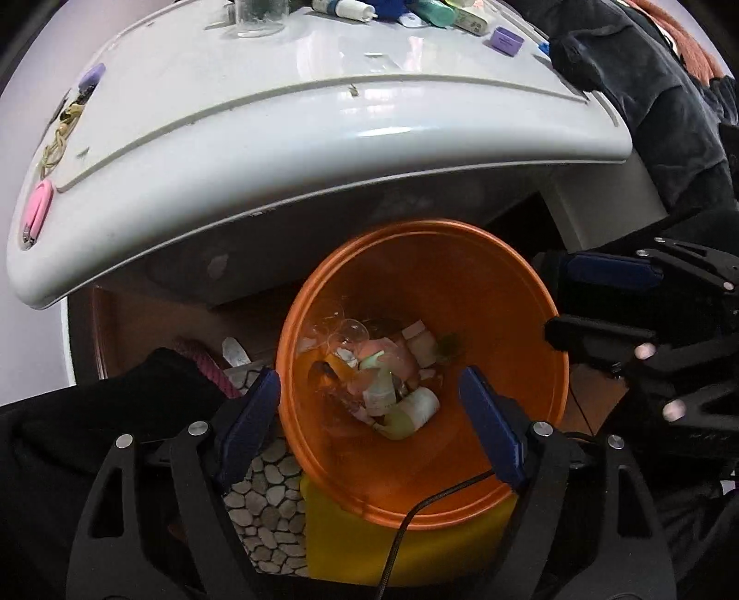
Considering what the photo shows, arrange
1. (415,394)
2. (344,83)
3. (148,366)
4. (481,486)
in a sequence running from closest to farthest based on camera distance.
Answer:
(344,83) < (481,486) < (148,366) < (415,394)

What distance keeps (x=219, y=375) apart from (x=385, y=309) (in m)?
0.269

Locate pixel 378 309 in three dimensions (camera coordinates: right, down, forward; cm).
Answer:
(0.9, 1.3, 40.0)

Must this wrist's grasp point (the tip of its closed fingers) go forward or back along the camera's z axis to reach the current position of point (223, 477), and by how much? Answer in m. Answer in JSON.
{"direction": "back", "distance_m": 0.072}

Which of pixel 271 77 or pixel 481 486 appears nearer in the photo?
pixel 271 77

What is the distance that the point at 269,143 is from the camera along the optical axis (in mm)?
115

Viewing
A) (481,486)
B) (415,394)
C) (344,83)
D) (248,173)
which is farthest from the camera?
(415,394)

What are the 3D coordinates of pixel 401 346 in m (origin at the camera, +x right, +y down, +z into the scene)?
(0.046, 0.071, 0.422)

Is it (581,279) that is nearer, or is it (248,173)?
(248,173)

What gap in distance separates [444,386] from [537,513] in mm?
370

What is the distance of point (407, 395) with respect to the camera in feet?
1.273

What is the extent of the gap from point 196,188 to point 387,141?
0.311 ft

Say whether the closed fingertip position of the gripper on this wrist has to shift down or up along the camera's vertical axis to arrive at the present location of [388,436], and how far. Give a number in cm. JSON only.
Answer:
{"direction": "down", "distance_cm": 15.2}

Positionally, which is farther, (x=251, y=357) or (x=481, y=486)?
(x=251, y=357)

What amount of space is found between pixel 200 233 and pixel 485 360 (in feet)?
0.992

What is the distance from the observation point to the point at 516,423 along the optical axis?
7.6 cm

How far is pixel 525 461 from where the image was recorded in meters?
0.063

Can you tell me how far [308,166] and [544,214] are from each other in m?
0.509

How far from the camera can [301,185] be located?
121 mm

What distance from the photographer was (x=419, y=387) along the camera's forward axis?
40.6cm

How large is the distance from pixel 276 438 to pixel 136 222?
15.55 inches

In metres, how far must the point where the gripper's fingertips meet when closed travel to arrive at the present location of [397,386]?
0.294

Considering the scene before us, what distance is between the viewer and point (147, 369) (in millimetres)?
226

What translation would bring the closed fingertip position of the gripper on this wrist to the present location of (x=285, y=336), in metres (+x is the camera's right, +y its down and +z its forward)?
(-0.055, -0.011, 0.046)

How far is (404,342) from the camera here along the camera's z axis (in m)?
0.422

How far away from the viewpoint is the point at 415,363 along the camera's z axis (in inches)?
16.56

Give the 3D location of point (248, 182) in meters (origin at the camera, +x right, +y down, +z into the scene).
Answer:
(-0.055, -0.053, 0.112)
